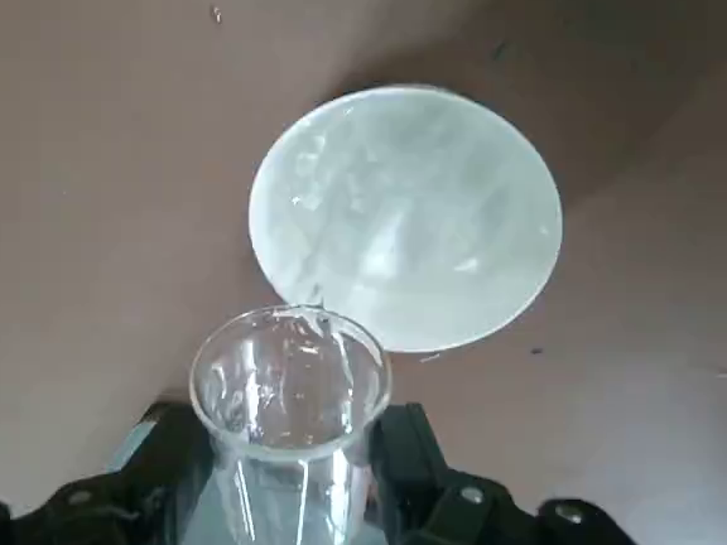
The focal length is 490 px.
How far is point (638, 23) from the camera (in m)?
0.171
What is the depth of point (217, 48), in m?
0.205
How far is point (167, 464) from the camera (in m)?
0.109
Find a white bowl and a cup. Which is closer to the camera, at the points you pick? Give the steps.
White bowl: pixel (405, 211), depth: about 22.1 cm
Cup: pixel (290, 381), depth: about 14.8 cm
Depths: 14.8 < 22.1
Answer: cup
